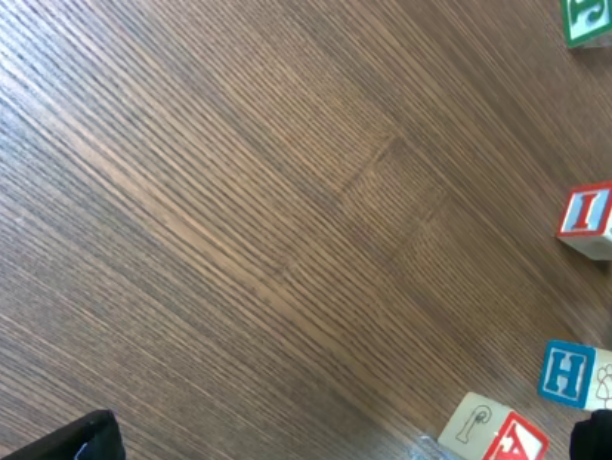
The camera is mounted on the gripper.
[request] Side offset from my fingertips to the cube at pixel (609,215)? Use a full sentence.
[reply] For the fingers to line up with the cube at pixel (609,215), the hand should shift 12.1 centimetres right.
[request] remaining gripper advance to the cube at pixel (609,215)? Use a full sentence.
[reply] To be level with the cube at pixel (609,215), the gripper must still advance 14.4 centimetres.
